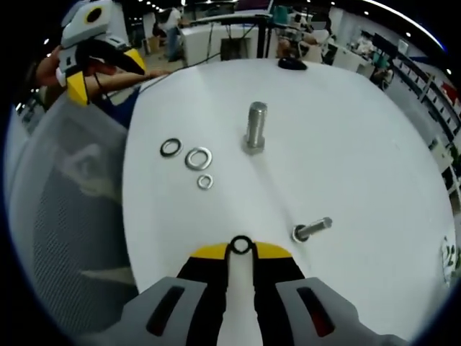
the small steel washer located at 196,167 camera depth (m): 0.186
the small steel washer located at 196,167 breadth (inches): 1.4
